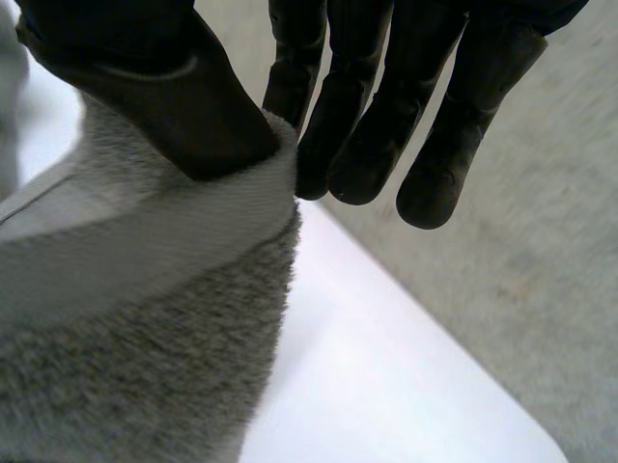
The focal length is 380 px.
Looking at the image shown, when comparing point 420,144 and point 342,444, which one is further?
point 420,144

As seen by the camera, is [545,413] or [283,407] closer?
[283,407]

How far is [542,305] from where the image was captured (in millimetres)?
536

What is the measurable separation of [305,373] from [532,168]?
397 mm

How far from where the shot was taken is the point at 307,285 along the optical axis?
493mm

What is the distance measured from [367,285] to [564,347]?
28.9 cm

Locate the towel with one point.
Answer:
(146, 318)

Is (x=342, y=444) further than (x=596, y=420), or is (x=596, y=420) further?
(x=596, y=420)

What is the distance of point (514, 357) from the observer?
1.863 ft

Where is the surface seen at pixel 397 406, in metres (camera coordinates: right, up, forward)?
(0.106, -0.206, 0.437)

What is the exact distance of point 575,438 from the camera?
1.814 feet

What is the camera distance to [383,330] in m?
0.520

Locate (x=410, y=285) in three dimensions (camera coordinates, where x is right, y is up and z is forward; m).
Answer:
(0.170, -0.093, 0.615)

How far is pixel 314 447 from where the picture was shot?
347 mm

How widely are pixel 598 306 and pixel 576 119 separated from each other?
0.250 m

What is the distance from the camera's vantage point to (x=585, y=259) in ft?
1.641

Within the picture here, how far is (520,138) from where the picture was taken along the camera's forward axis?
50.4cm

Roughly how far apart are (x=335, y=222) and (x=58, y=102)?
16.54 inches
